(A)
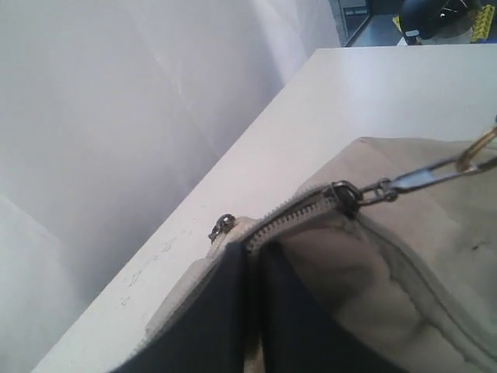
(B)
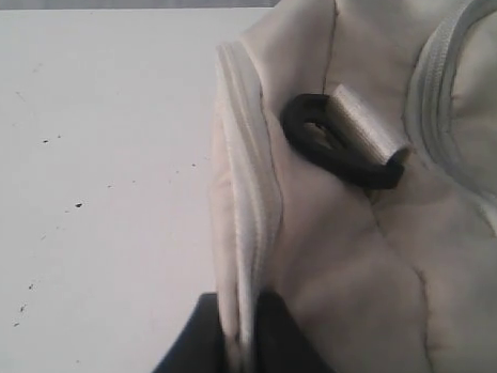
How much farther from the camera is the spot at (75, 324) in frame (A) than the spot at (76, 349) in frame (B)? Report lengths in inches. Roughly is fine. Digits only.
4
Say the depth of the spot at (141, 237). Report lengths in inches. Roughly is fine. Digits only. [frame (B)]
15
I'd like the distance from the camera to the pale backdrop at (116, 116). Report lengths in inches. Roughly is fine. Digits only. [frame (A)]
17
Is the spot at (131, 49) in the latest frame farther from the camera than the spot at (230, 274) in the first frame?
Yes.
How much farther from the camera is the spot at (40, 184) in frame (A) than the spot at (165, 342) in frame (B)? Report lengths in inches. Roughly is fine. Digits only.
3
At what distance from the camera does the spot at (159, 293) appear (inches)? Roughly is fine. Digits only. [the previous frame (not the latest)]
16
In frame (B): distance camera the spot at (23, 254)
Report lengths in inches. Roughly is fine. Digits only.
14
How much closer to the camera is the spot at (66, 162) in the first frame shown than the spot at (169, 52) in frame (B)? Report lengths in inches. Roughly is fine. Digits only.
5
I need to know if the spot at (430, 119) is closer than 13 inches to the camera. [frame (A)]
No.
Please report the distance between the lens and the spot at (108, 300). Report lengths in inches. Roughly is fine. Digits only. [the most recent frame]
13
